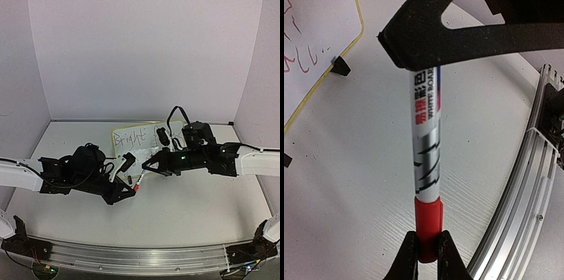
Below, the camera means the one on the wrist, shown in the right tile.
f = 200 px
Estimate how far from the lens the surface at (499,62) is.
44.3 centimeters

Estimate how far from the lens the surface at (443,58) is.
5.1 centimeters

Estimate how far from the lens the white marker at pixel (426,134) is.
6.4 centimeters

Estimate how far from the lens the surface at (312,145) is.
22.7 centimeters

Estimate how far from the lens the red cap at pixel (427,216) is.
7.9 centimeters

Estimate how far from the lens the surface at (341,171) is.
22.9 centimeters

